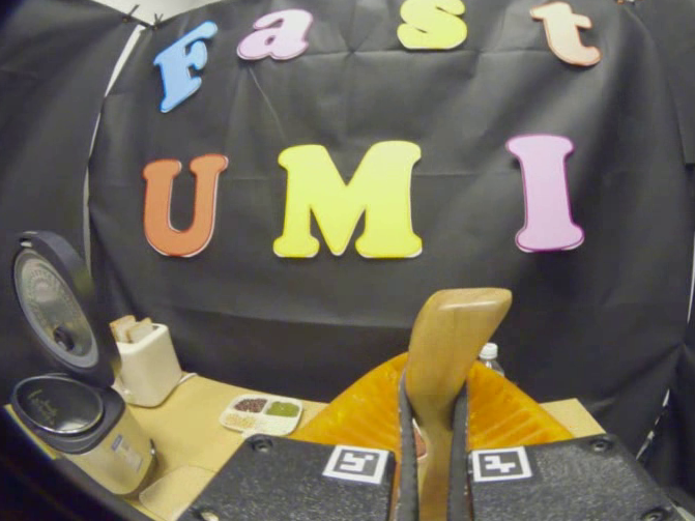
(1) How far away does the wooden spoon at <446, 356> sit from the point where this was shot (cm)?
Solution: about 9.9 cm
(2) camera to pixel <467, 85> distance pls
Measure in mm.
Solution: about 697 mm
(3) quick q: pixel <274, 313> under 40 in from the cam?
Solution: yes
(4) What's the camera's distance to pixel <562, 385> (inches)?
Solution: about 27.0 in
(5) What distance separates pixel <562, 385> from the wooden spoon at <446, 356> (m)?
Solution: about 0.851 m
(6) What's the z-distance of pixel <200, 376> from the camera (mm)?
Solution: about 871 mm
